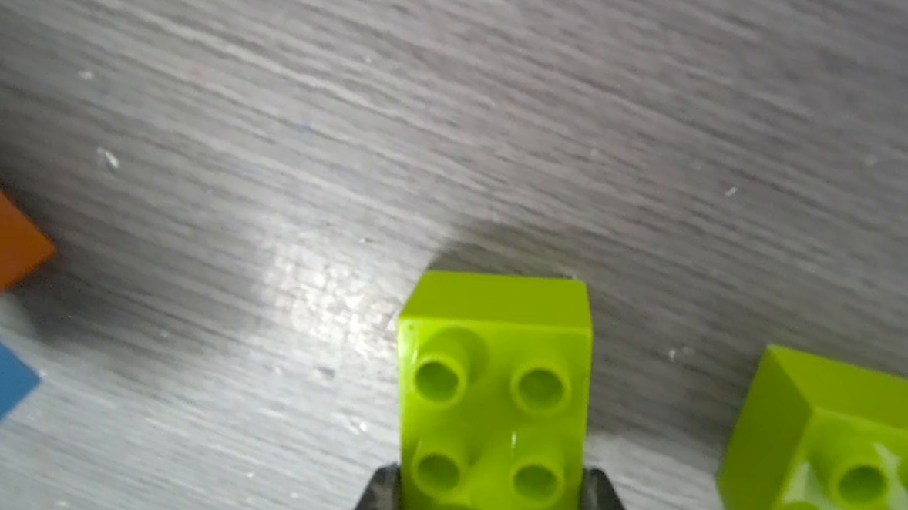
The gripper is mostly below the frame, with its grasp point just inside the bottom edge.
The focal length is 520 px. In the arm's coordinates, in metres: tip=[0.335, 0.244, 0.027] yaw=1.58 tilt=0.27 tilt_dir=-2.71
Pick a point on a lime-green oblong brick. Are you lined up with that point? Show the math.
Lime-green oblong brick: at (494, 373)
Where the gripper would land: (542, 498)
Offset right in the image ~ -0.007 m
Offset up in the image ~ 0.028 m
Image right, in the arm's axes = (cos(yaw), sin(yaw)) = (cos(1.58), sin(1.58)) = (-0.009, 1.000)
Image up, in the arm's axes = (-sin(yaw), cos(yaw)) = (-1.000, -0.009)
Move = offset right * image right + offset up * image up = -0.007 * (-0.009, 1.000) + 0.028 * (-1.000, -0.009) = (-0.028, -0.007) m
Target = tip + move = (0.335, 0.244) + (-0.028, -0.007) = (0.307, 0.237) m
Distance to move = sqrt((-0.028)**2 + (-0.007)**2) = 0.029 m
Lined up (within 0.02 m)? 0.029 >= 0.02, so no
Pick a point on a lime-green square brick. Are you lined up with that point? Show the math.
Lime-green square brick: at (860, 486)
Where the gripper would land: (542, 498)
Offset right in the image ~ 0.051 m
Offset up in the image ~ 0.012 m
Image right, in the arm's axes = (cos(yaw), sin(yaw)) = (cos(1.58), sin(1.58)) = (-0.009, 1.000)
Image up, in the arm's axes = (-sin(yaw), cos(yaw)) = (-1.000, -0.009)
Move = offset right * image right + offset up * image up = 0.051 * (-0.009, 1.000) + 0.012 * (-1.000, -0.009) = (-0.012, 0.051) m
Target = tip + move = (0.335, 0.244) + (-0.012, 0.051) = (0.323, 0.295) m
Distance to move = sqrt((-0.012)**2 + 0.051**2) = 0.052 m
Lined up (within 0.02 m)? 0.052 >= 0.02, so no
